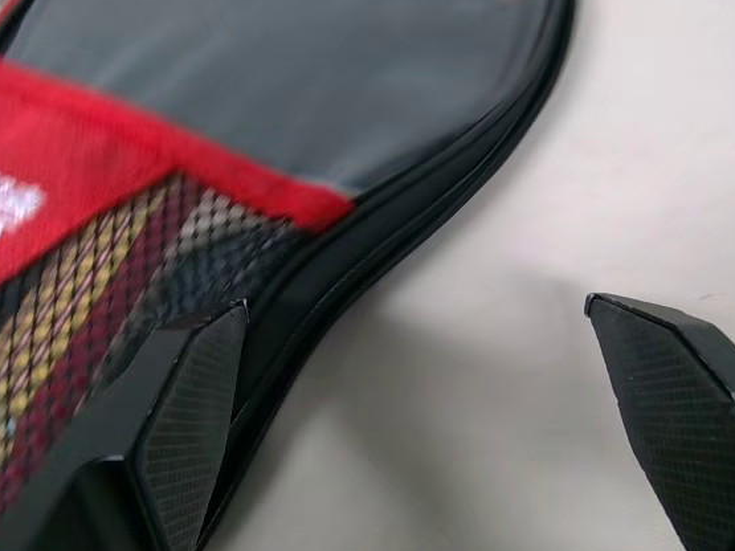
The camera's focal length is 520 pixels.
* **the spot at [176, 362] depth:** 71 millimetres.
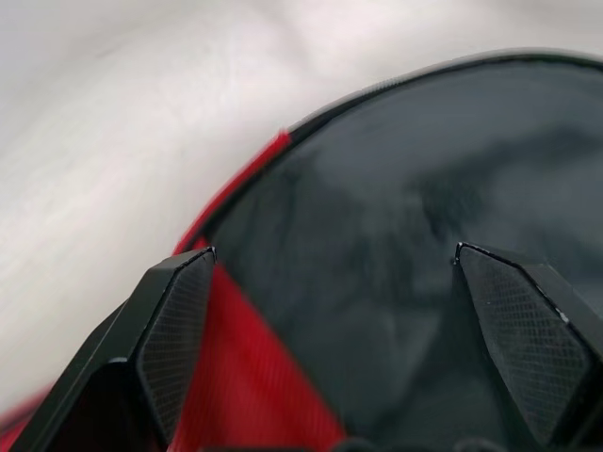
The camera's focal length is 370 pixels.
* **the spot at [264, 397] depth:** 83 millimetres.
